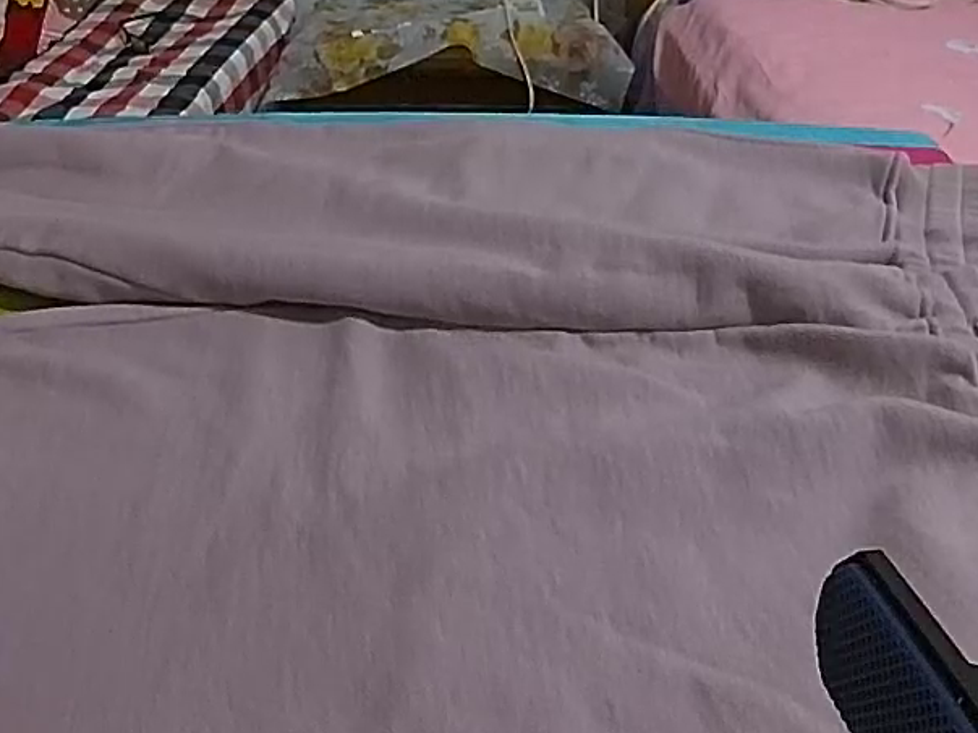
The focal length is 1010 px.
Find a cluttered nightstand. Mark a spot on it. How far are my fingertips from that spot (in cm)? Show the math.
Where the fingertips would meet: at (415, 568), depth ~ 12.9 cm
Cluttered nightstand: at (358, 50), depth ~ 142.3 cm
Ahead = object depth - fingertip depth = 142.3 - 12.9 = 129.4 cm
Right of the fingertips ~ -7.2 cm
Down from the fingertips ~ -38.6 cm
Straight-line distance = sqrt(ahead**2 + right**2 + down**2) = sqrt(129.4**2 + (-7.2)**2 + (-38.6)**2) = 135.2 cm
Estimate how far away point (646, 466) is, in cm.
31.7
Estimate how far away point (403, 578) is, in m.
0.282
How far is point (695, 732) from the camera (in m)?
0.226
